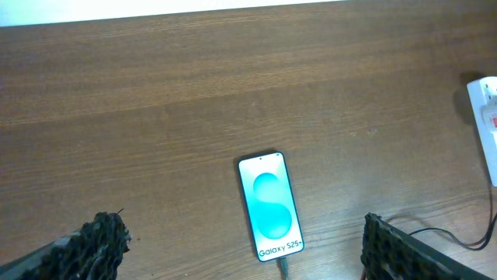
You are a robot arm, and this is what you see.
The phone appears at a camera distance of 15 inches.
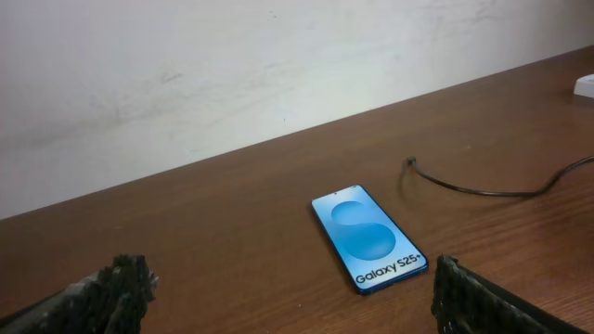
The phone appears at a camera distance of 12 inches.
